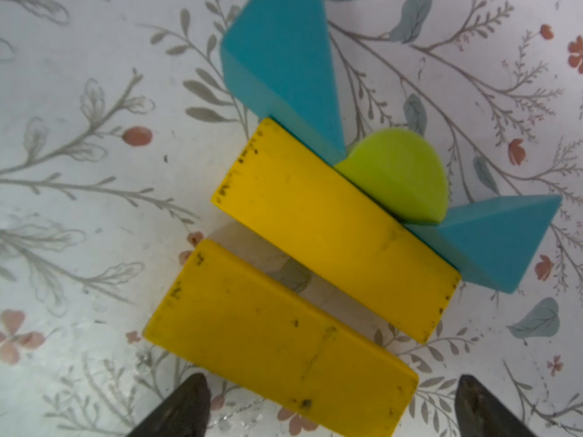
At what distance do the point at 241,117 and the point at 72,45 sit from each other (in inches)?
1.95

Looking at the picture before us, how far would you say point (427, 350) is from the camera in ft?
0.395

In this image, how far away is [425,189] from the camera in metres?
0.085

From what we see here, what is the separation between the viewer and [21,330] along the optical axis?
9.8 centimetres

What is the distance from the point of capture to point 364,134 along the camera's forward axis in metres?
0.113

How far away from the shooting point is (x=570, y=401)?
136mm

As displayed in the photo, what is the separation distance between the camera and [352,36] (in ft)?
0.365

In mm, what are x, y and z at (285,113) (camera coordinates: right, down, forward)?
(-1, -27, 84)

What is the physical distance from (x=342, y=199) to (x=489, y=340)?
10.1cm

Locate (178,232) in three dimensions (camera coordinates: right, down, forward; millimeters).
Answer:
(-36, 4, 104)

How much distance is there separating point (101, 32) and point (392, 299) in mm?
121

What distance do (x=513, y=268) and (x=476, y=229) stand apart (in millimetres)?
21

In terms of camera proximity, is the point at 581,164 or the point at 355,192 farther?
the point at 581,164

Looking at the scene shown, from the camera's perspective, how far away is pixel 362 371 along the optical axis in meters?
0.098

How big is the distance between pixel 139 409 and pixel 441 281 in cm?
11.2

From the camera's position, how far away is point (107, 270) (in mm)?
101

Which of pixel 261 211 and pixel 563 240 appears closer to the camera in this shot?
pixel 261 211

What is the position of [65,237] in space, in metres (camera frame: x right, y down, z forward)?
(-0.066, 0.005, 0.099)

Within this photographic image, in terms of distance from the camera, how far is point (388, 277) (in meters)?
0.101

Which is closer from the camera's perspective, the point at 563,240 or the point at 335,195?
the point at 335,195

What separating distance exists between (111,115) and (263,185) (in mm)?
50
